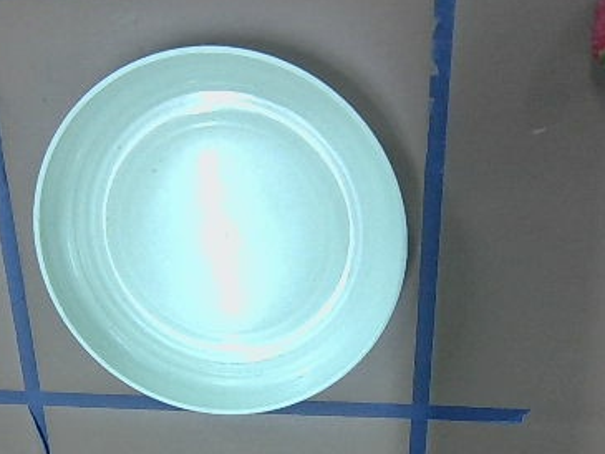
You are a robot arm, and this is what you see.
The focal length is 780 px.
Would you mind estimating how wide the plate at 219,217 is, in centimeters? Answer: 19.4 cm.
